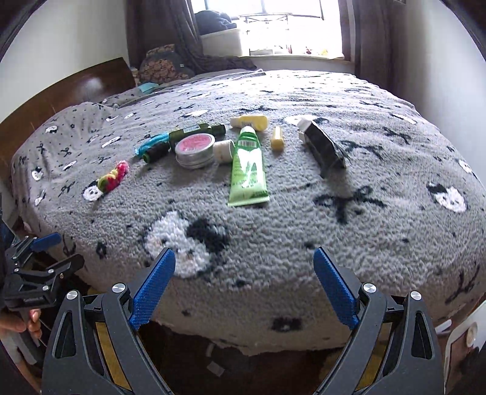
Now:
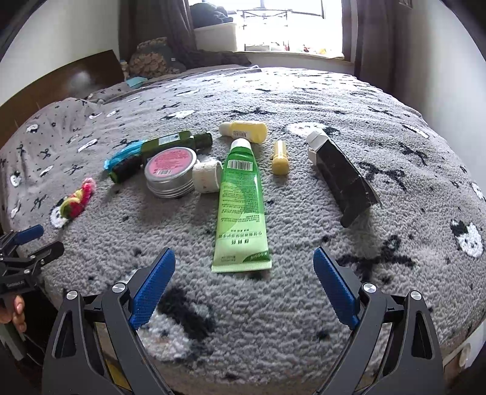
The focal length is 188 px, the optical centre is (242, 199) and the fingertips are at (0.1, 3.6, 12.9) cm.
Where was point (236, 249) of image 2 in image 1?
[244, 190]
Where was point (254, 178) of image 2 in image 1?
[258, 151]
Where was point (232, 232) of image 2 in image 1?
[242, 181]
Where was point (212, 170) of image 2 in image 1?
[227, 145]
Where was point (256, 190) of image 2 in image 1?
[259, 159]
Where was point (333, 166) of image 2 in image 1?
[314, 140]
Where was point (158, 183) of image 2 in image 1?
[186, 157]
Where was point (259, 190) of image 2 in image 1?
[261, 158]
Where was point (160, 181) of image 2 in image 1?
[188, 155]
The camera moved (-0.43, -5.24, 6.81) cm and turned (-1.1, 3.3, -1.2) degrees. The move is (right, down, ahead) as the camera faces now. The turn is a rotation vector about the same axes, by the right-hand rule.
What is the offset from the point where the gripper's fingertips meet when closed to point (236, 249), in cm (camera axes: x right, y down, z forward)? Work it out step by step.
Match in image 1: (244, 190)
Lens distortion: small
Without the rotation = (244, 190) rotated by (1.1, -3.3, 1.2) degrees = (233, 186)
Disparity in y = 186 - 249 = -63 px
Pixels from centre = 186 - 199 = -13 px
Depth = (focal length · move down - pixels from centre · move ahead) / disparity = (188 · (-5.24) - (-13) · 6.81) / (-63) = (-985.12 - (-88.53)) / (-63) = -896.59 / (-63) = 14.2 cm
Right of the camera = (x - centre x) · depth / focal length = (236 - 242) · 14.2 / 188 = -0.5 cm
Down from the camera = (y - centre y) · depth / focal length = (249 - 199) · 14.2 / 188 = 3.8 cm
Offset = (right, down, depth) - fingertips = (-0.5, 3.8, 14.2) - (0.1, 3.6, 12.9) = (-0.6, 0.2, 1.3) cm
Between the fingers? maybe
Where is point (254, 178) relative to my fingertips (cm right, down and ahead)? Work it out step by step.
Match in image 1: (258, 151)
Lens distortion: too large to triangulate
Depth by eye ≈ 19.6 cm
Right of the camera = (x - centre x) · depth / focal length = (254 - 242) · 19.6 / 188 = 1.3 cm
Down from the camera = (y - centre y) · depth / focal length = (178 - 199) · 19.6 / 188 = -2.2 cm
Offset = (right, down, depth) - fingertips = (1.3, -2.2, 19.6) - (0.1, 3.6, 12.9) = (1.2, -5.8, 6.7) cm
Between the fingers? no
